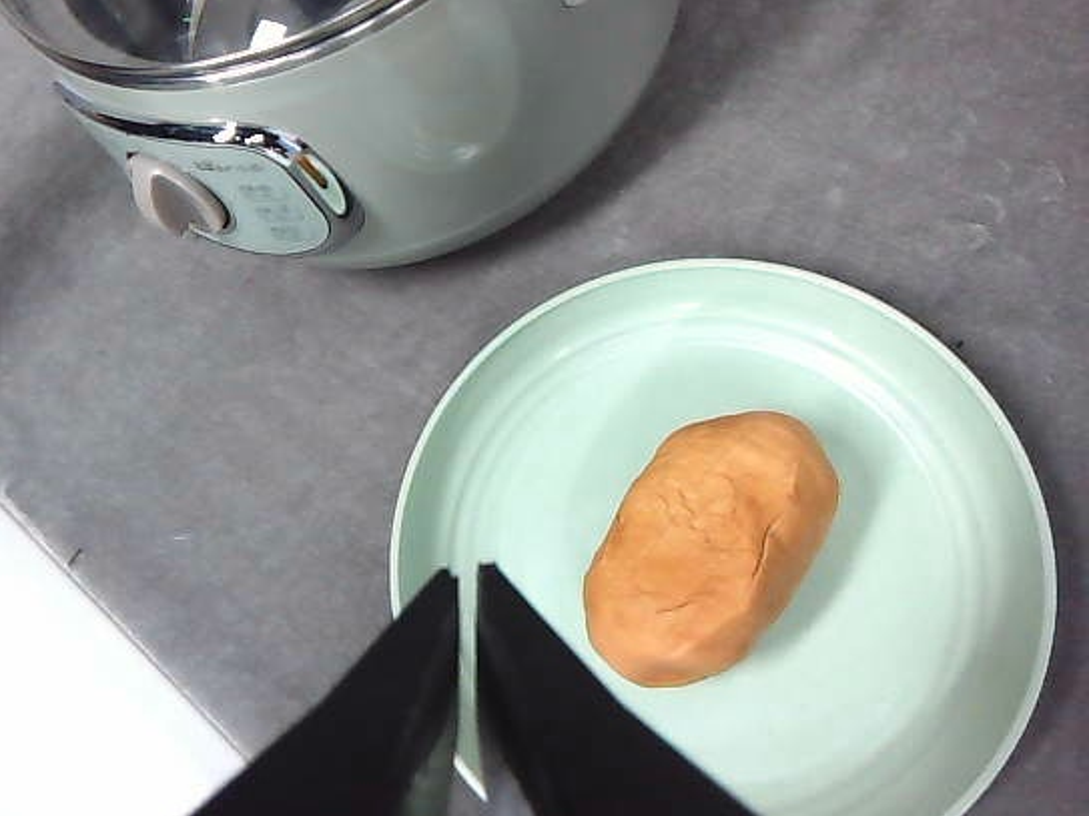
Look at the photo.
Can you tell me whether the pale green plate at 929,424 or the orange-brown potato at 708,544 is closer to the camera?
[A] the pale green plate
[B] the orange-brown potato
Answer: [B] the orange-brown potato
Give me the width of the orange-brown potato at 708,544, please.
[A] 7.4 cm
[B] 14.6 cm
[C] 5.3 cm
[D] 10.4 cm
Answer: [C] 5.3 cm
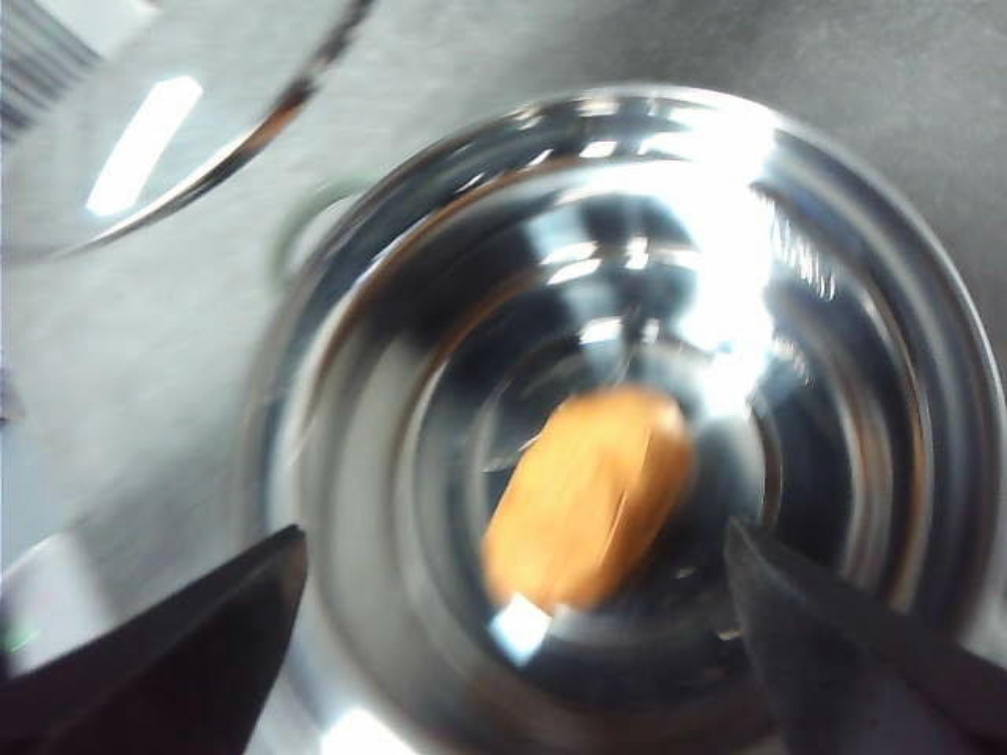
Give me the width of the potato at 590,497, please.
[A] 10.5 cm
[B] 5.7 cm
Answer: [B] 5.7 cm
